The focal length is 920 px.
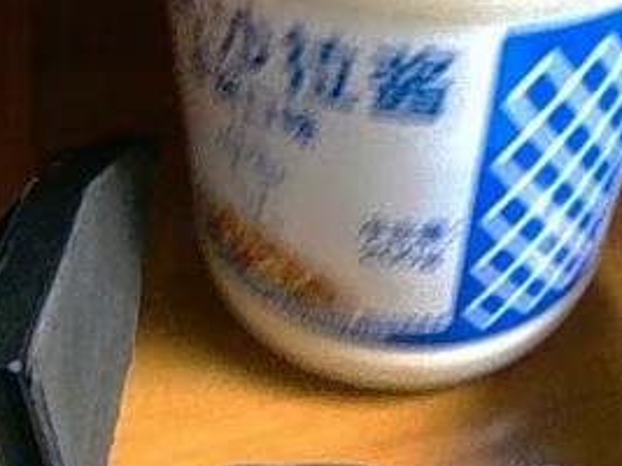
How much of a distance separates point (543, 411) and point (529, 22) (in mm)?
61

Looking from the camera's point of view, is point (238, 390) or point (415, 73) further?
point (238, 390)

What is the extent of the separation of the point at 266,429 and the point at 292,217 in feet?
0.11

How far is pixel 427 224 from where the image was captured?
0.09m

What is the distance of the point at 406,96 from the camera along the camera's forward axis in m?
0.08

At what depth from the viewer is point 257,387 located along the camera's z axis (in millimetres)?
124

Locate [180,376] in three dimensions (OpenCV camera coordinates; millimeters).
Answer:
(-17, 18, 125)

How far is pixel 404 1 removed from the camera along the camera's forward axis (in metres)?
0.07

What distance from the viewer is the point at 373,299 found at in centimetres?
10.3

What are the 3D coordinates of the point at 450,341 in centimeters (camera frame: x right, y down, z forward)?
(1.6, 1.2, 10.9)

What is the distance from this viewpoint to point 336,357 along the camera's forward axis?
0.11 m

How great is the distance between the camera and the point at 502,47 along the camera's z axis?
77mm

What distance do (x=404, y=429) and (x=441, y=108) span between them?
52 mm

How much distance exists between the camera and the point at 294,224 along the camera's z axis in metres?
0.10

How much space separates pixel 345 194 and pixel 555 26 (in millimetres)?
27

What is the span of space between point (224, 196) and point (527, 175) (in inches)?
1.33

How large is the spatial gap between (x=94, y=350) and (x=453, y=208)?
0.04 m

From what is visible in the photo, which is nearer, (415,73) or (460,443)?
(415,73)

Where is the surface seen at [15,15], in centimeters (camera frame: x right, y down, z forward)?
(-5.6, -4.1, 17.4)

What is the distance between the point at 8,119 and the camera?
15.6 cm
